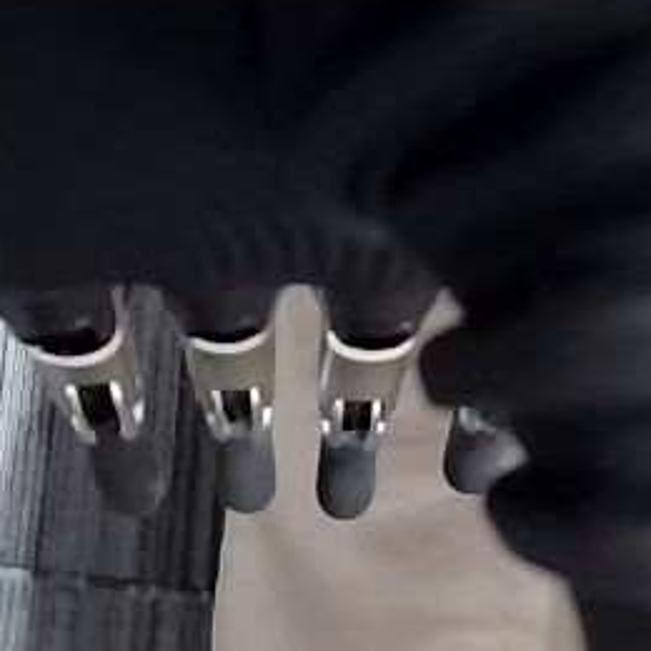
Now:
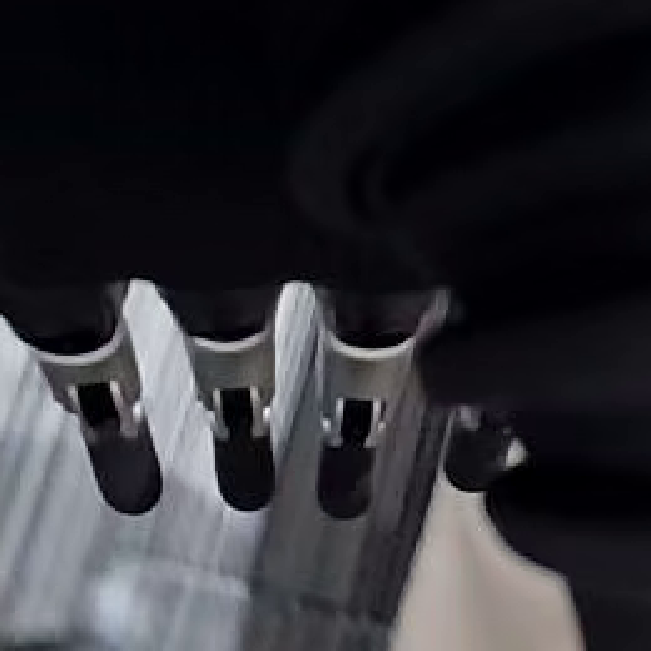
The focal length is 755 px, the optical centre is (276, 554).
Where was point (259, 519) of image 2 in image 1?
[35, 502]
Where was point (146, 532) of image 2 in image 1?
out of view
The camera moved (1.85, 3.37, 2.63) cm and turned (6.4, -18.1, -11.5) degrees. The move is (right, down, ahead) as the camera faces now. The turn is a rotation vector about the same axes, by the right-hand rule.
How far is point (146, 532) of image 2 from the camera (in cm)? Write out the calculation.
In image 1: out of view, so can't triangulate
Depth by eye ≈ 63.1 cm
